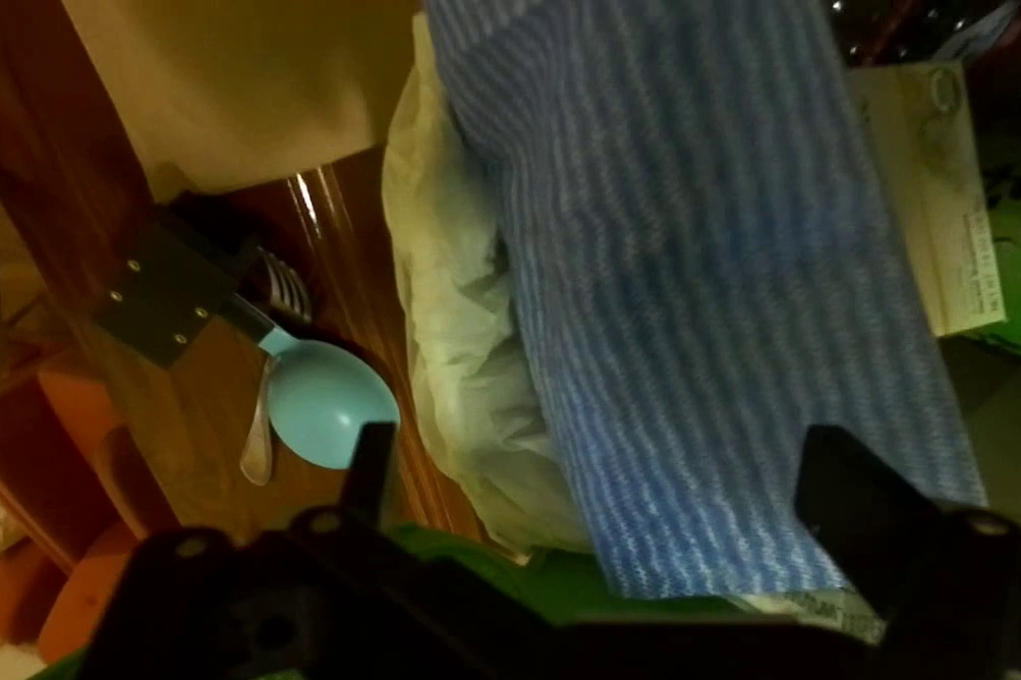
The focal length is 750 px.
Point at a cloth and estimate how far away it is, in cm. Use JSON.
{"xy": [713, 285], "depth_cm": 17.2}
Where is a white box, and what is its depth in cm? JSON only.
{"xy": [937, 193], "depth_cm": 21.6}
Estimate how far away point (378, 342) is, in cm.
36.2
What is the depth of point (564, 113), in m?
0.173
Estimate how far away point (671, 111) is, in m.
0.158
